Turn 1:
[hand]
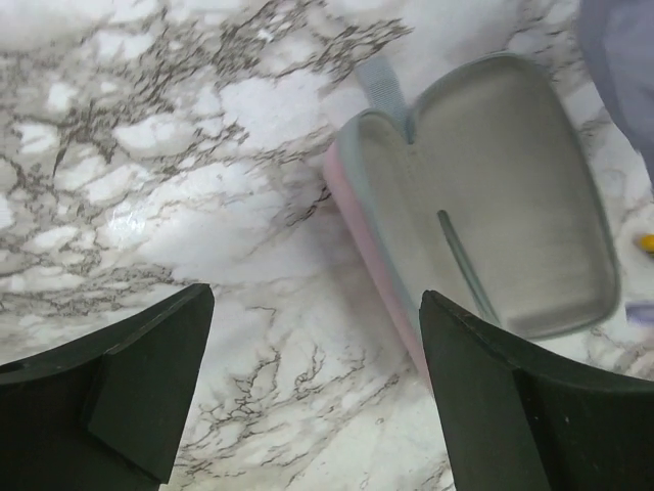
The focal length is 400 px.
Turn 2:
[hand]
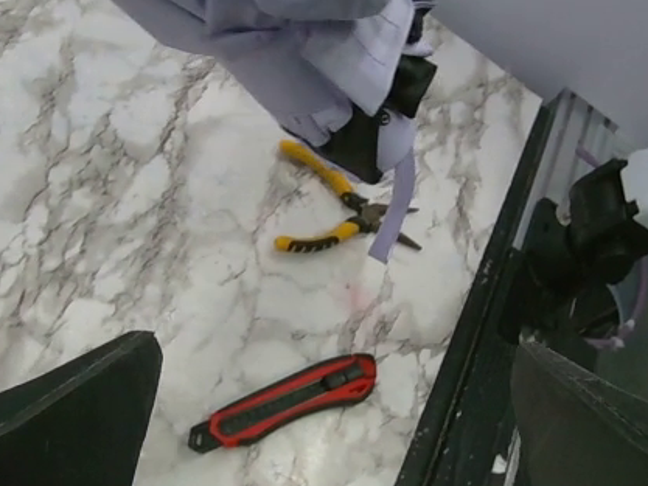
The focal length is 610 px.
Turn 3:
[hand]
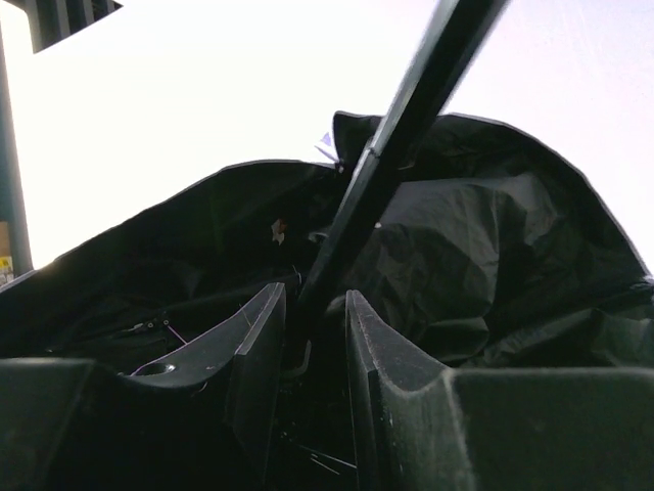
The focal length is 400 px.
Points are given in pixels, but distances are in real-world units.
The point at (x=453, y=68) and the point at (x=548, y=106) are 51.4 centimetres apart.
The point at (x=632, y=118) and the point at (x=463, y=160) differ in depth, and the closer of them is the point at (x=463, y=160).
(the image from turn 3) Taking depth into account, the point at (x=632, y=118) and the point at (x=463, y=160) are 32.6 centimetres apart.
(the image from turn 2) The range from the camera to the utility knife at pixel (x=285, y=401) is 44.4 centimetres.
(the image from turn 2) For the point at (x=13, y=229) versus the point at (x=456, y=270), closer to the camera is the point at (x=13, y=229).
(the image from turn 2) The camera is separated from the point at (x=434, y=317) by 55.3 centimetres.
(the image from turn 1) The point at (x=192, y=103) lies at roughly 22.0 centimetres from the camera.
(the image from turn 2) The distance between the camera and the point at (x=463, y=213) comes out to 63.3 centimetres.
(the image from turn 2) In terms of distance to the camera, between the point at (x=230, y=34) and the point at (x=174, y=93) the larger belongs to the point at (x=174, y=93).
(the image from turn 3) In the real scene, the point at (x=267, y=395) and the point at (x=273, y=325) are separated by 1.9 centimetres, point to point.
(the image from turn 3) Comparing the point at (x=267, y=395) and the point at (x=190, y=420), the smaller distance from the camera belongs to the point at (x=190, y=420).
